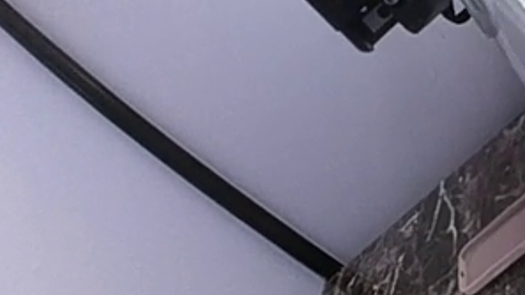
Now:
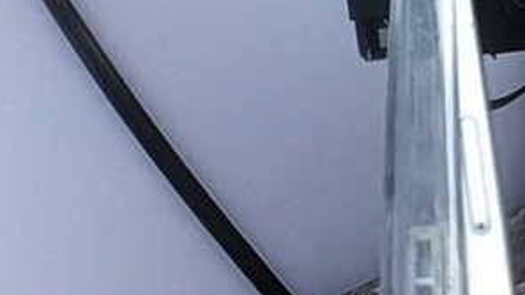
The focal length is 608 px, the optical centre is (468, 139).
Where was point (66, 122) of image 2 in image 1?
[70, 150]
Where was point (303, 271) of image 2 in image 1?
[332, 228]
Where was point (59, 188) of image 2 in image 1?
[79, 213]
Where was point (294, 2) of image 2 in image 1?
out of view
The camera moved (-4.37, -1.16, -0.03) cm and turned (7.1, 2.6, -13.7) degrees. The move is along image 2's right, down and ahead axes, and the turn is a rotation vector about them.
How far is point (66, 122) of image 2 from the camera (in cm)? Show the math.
Match in image 1: (70, 150)
Lens distortion: too large to triangulate
Depth by eye ≈ 76.9 cm
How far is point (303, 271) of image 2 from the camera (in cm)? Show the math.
Match in image 1: (332, 228)
Lens distortion: too large to triangulate
Depth by eye ≈ 99.6 cm
